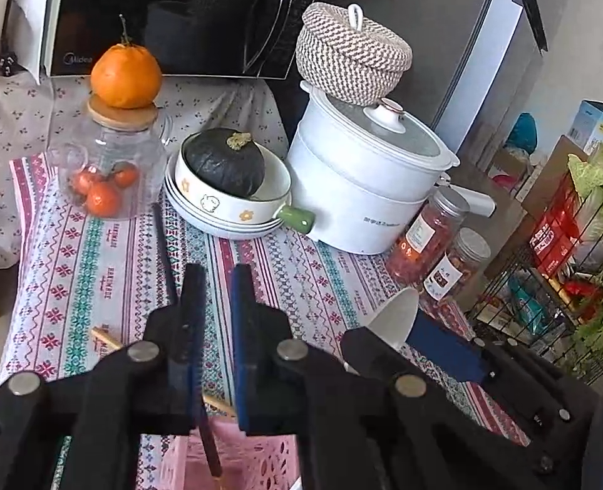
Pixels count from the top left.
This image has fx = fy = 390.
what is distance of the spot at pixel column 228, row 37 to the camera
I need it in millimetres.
about 542 mm
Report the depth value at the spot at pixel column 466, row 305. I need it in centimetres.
about 74.1 cm
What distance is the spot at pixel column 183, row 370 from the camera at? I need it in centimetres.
about 7.5 cm
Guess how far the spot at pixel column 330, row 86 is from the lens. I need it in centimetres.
about 49.7 cm
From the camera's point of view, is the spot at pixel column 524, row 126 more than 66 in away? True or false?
true
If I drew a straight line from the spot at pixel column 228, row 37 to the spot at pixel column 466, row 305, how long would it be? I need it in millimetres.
about 675 mm
